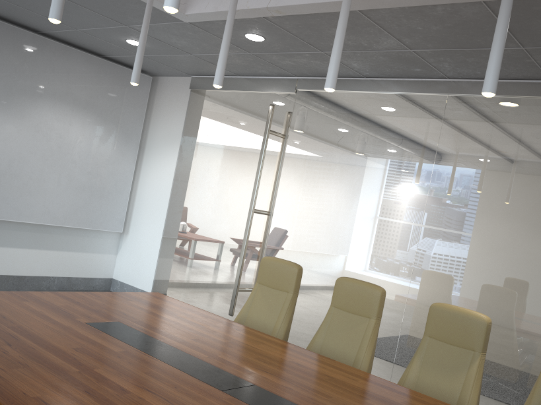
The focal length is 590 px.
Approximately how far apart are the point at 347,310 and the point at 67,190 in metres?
5.18

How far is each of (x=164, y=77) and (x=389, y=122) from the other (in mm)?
4086

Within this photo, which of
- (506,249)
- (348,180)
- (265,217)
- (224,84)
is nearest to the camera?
(506,249)

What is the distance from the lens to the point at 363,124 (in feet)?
22.3

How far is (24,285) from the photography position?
26.9ft

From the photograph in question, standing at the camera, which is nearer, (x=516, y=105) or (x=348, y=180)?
(x=516, y=105)

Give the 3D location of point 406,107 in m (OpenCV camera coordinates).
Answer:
(1.49, -1.04, 6.47)

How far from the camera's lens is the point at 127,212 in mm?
9326

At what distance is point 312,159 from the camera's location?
23.5 feet

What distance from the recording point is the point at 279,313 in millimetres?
4923

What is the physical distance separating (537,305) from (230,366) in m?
3.37

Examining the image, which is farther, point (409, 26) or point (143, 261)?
point (143, 261)

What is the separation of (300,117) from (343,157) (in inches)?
34.0

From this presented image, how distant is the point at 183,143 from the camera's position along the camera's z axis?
28.4 feet

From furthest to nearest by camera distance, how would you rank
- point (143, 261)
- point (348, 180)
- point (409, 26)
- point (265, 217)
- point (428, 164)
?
point (143, 261) → point (265, 217) → point (348, 180) → point (428, 164) → point (409, 26)

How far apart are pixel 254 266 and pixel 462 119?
3.11 metres

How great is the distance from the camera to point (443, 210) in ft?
19.9

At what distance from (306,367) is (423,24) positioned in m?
2.86

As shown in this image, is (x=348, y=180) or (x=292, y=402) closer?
(x=292, y=402)

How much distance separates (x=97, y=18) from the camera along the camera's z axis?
6.46 meters

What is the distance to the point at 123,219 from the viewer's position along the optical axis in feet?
29.9

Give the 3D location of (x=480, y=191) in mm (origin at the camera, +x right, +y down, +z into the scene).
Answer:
(2086, -108, 5845)

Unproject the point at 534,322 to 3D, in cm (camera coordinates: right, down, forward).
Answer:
(242, 110, 539)
